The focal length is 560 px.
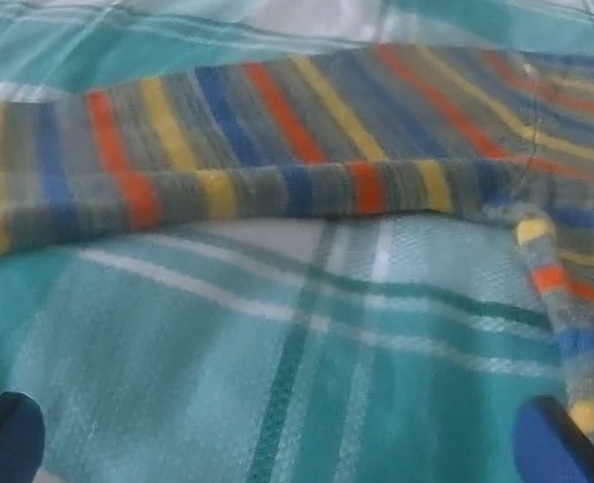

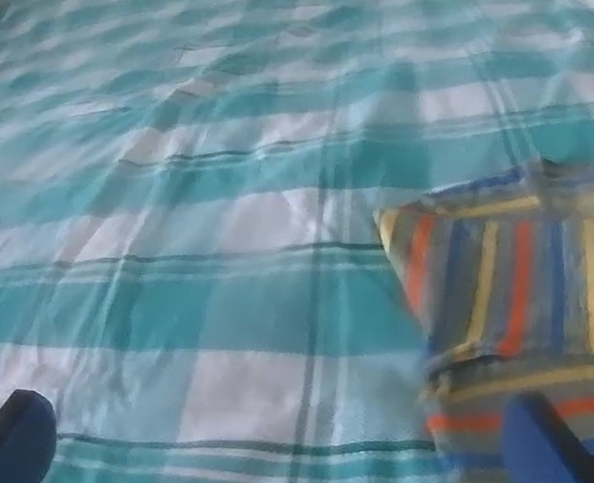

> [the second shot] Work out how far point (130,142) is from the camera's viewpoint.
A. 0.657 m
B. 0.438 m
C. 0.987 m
A
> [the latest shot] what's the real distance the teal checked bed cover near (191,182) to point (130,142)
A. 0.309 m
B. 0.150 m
B
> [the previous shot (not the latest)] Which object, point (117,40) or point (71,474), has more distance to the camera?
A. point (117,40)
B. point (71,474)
A
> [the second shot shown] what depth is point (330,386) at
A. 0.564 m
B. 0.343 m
B
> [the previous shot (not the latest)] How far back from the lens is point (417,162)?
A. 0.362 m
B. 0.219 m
B
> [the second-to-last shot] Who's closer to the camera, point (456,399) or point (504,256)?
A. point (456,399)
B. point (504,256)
A
